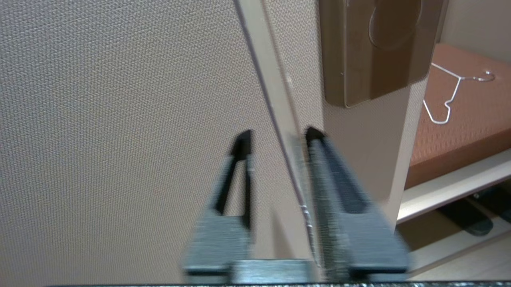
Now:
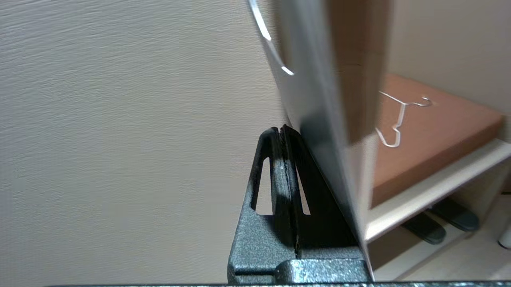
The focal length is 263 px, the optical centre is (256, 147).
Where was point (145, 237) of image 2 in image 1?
[164, 174]
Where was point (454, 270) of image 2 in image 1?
[497, 266]
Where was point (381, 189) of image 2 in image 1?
[421, 168]
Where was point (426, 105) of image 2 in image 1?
[488, 79]
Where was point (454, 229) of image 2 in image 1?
[503, 223]
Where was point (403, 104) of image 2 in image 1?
[459, 78]
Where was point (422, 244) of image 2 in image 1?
[464, 234]
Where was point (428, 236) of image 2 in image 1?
[470, 227]
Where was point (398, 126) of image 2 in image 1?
[449, 102]
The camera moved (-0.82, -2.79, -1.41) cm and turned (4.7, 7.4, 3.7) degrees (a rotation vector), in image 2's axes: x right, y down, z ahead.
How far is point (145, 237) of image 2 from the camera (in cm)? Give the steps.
In image 1: (164, 174)
Lens distortion: small
Corrected for the turn = (164, 174) rotated by (-4.7, -7.4, -3.7) degrees = (125, 206)
Parallax in y = 206 - 237 = -31 px
Pixels from centre = 206 - 147 = 59 px
Depth = (focal length * move down - pixels from centre * move ahead) / parallax = (263 * (-2.79) - 59 * (-1.41)) / (-31) = (-733.77 - (-83.19)) / (-31) = -650.58 / (-31) = 21.0 cm
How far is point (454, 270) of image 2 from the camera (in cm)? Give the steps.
In image 1: (497, 266)
Lens distortion: small
Corrected for the turn = (497, 266) rotated by (-4.7, -7.4, -3.7) degrees = (455, 265)
Parallax in y = 265 - 270 = -5 px, too small to triangulate
Depth by eye ~ 92.6 cm
